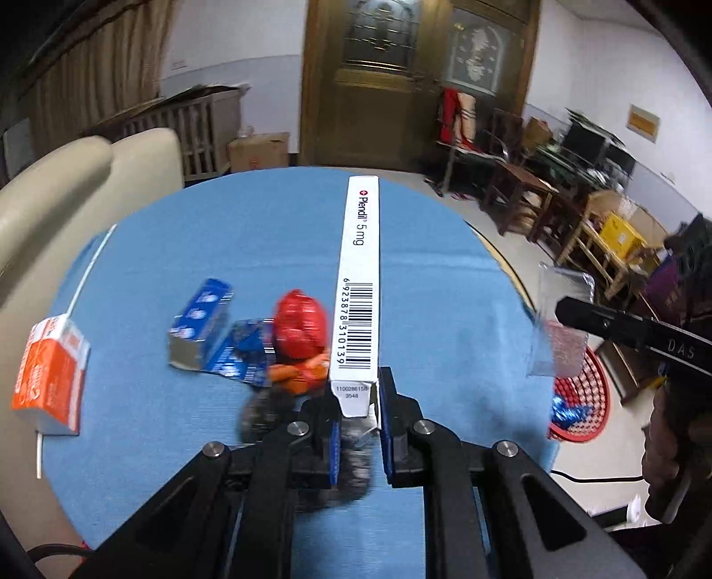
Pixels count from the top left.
Operator: Please tell me the depth of the long white medicine box at pixel (359, 285) as seen from the camera.
A: 46 millimetres
B: 93 millimetres
C: 133 millimetres
D: 66 millimetres
Robot: B
Operator: Is the blue table at pixel (267, 232) nearer the camera than the blue carton at pixel (200, 323), or is it the reverse?
A: the blue table
B: the blue carton
Robot: B
Operator: distance camera the orange scrap at pixel (303, 377)
A: 218 millimetres
B: 155 millimetres
Robot: A
Operator: How far back from the lens is the red crumpled wrapper at pixel (301, 323)?
A: 224 millimetres
B: 112 millimetres
C: 56 millimetres
Robot: A
Operator: Measure the straight-line distance from the blue carton at pixel (200, 323) to the blue table at pixel (267, 232).
A: 458 millimetres
B: 892 millimetres
C: 236 millimetres
Robot: C
Operator: distance from the red crumpled wrapper at pixel (301, 323) to the orange scrap at pixel (303, 377)?
A: 45 millimetres
B: 28 millimetres
C: 18 millimetres
Robot: A
Operator: What distance separates the surface at (505, 264) from the long white medicine box at pixel (359, 285)?
A: 225 millimetres
B: 419 millimetres
C: 779 millimetres
D: 121 millimetres
Robot: B
Operator: Is the gap between the camera and the surface at (505, 264) smaller than 740 millimetres?
A: No
B: Yes
Robot: B
